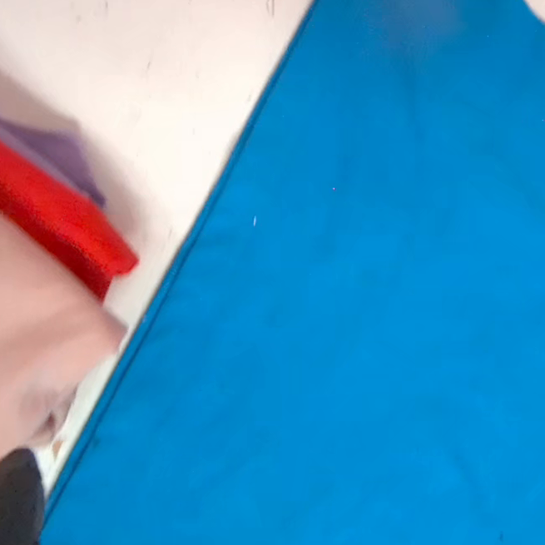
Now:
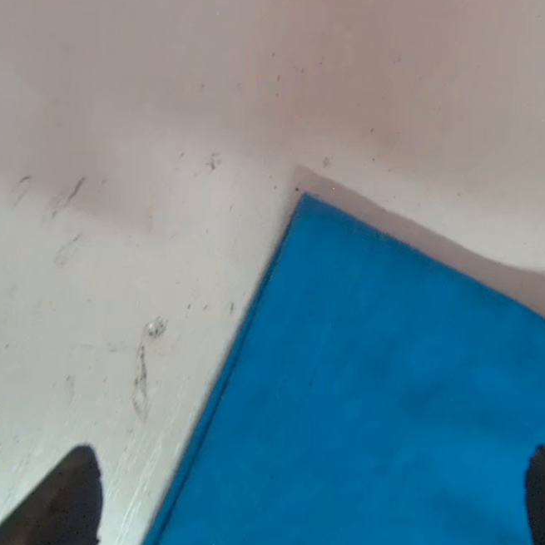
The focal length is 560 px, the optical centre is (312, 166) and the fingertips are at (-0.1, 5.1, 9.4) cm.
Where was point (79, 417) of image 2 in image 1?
[235, 9]
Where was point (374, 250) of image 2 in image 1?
out of view
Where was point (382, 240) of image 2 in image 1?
out of view
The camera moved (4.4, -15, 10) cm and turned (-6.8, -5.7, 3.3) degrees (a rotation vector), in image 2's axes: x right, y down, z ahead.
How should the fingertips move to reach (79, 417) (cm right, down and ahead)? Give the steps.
Same point in image 1: (235, 9)
Lens distortion: small
Corrected for the turn = (235, 9) rotated by (6.8, 5.7, -3.3) degrees = (278, -60)
Disparity in y = -60 - 417 = -477 px
Pixels from centre = -60 - 166 = -226 px
Depth = (focal length * move down - pixels from centre * move ahead) / disparity = (560 * (-15) - (-226) * 10) / (-477) = (-8400 - (-2260)) / (-477) = -6140 / (-477) = 12.9 cm
Right of the camera ≈ -5.4 cm
Down from the camera ≈ 5.4 cm
From the fingertips = (right, down, depth) - fingertips = (-5.4, 5.4, 12.9) - (-0.1, 5.1, 9.4) = (-5.3, 0.3, 3.5) cm
Between the fingers? no
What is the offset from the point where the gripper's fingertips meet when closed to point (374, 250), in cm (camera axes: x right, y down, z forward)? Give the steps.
Same point in image 1: out of view, so can't triangulate
Estimated depth ≈ 13.9 cm
Right of the camera = (x - centre x) * depth / focal length = (374 - 312) * 13.9 / 560 = 1.5 cm
Down from the camera = (y - centre y) * depth / focal length = (250 - 166) * 13.9 / 560 = 2.1 cm
From the fingertips = (right, down, depth) - fingertips = (1.5, 2.1, 13.9) - (-0.1, 5.1, 9.4) = (1.6, -3.0, 4.5) cm
Between the fingers? no
